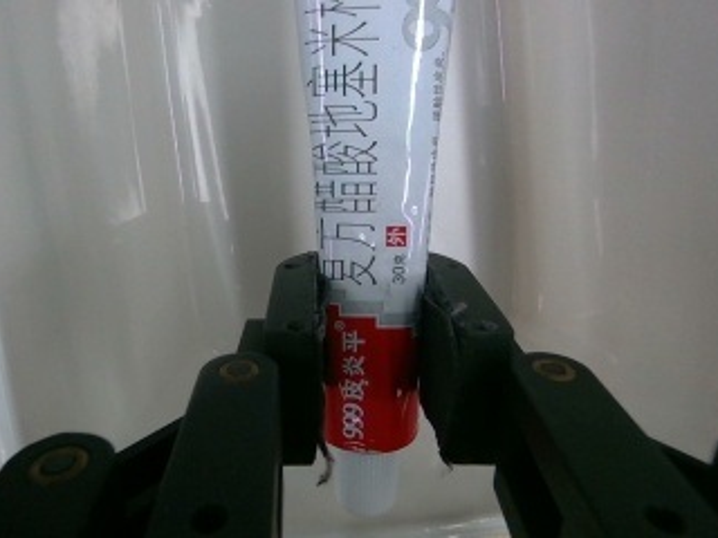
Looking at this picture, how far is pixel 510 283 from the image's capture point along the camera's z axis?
0.23m

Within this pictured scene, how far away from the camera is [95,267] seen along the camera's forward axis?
212 mm

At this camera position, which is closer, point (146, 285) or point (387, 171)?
point (387, 171)

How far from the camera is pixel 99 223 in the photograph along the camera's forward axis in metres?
0.21

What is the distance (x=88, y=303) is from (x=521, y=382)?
0.671ft

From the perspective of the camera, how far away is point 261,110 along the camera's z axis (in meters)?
0.21

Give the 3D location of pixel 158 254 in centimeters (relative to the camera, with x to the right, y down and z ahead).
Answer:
(-9.1, -0.7, 21.5)

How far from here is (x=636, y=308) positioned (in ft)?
0.79

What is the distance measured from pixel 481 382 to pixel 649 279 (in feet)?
0.66

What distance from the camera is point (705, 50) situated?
227 mm

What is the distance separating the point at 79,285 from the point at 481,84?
20.2 centimetres

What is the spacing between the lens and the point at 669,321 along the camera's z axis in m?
0.24

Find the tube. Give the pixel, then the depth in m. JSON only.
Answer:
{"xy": [375, 202], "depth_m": 0.087}

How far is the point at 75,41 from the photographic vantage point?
0.20 metres

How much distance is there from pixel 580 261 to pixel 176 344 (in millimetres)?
193

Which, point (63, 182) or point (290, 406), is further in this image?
point (63, 182)

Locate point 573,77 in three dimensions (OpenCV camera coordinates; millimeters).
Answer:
(96, -86, 224)

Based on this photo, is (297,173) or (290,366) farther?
(297,173)
